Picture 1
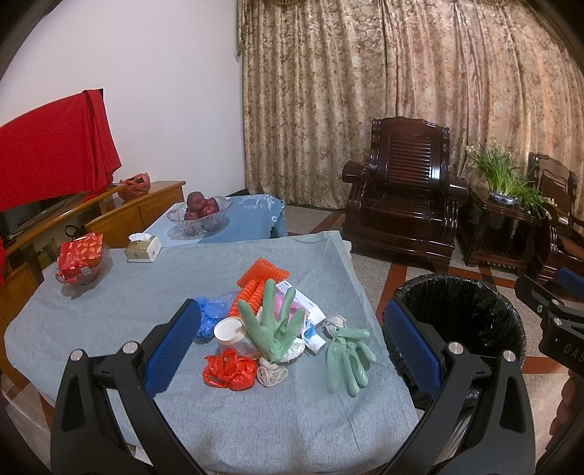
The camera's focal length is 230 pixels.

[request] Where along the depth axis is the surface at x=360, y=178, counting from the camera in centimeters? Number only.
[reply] 137.9
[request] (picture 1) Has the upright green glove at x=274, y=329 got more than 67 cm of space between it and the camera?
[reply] No
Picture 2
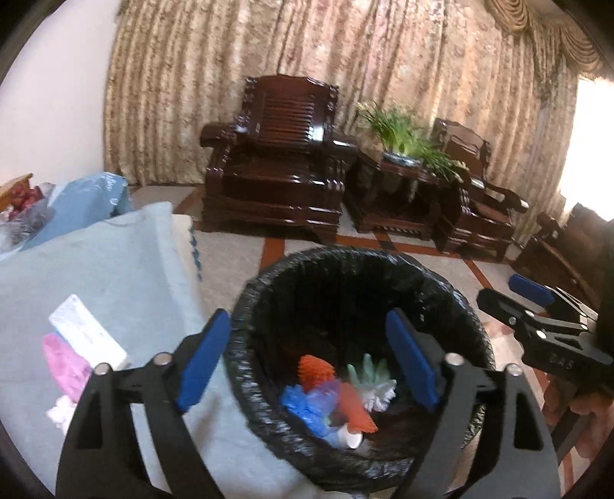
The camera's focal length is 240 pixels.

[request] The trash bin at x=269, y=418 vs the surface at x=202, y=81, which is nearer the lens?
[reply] trash bin at x=269, y=418
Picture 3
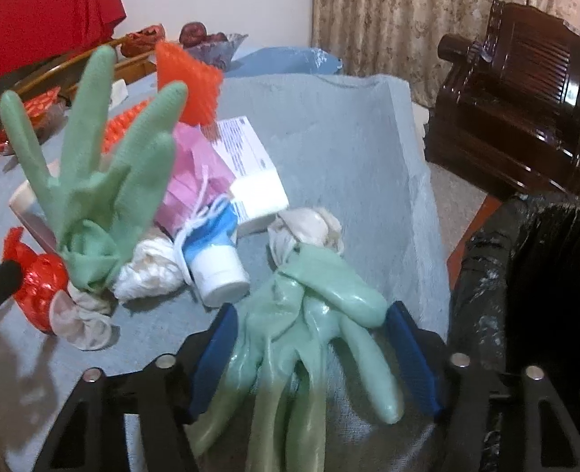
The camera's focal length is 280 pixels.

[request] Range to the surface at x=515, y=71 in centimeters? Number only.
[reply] 93.3
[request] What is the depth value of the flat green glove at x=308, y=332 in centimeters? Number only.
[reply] 11.3
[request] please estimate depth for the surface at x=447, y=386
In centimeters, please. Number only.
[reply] 6.0
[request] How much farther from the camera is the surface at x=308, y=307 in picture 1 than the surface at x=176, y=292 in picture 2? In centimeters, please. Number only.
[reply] 16.9
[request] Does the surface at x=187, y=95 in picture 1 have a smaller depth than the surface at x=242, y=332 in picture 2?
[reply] No
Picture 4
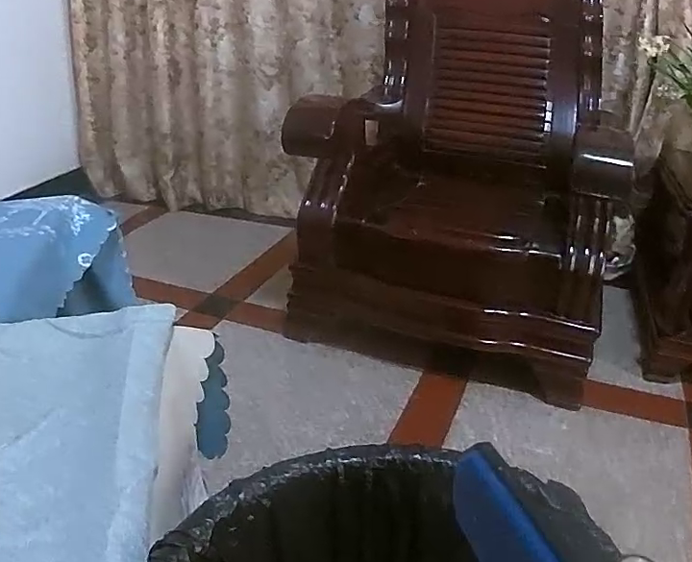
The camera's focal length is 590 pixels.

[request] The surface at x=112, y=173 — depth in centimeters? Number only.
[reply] 265.7
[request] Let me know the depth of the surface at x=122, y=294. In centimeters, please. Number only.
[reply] 130.2
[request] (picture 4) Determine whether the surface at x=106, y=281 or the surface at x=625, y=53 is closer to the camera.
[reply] surface at x=106, y=281
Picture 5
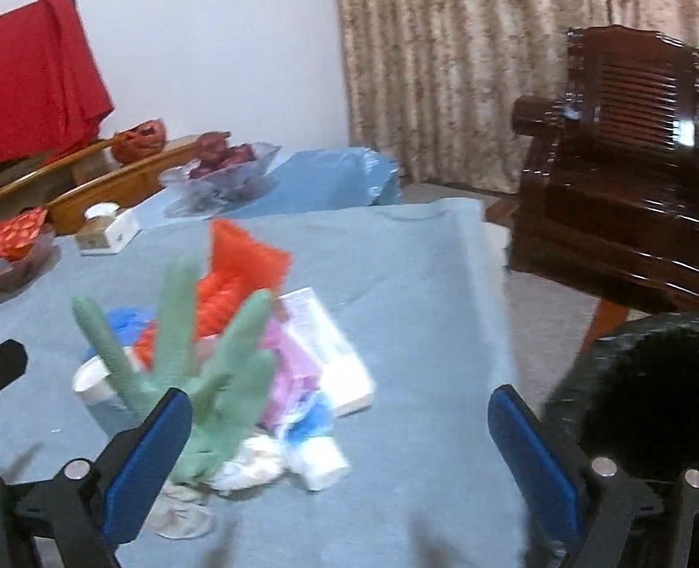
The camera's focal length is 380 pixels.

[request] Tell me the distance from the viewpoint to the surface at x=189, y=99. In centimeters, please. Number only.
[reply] 165.3
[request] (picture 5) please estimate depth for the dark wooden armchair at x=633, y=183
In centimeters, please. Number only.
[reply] 108.1
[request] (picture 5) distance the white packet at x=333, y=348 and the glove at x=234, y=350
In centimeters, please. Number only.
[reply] 8.7
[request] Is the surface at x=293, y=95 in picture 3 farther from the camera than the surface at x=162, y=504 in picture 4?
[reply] No
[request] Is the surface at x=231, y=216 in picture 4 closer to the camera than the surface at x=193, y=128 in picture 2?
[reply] No
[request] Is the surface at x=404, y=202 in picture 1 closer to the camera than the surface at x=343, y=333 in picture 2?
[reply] No
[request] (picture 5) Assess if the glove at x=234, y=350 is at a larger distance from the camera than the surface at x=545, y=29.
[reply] No
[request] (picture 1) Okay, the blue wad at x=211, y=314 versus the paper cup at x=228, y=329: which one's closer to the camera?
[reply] paper cup
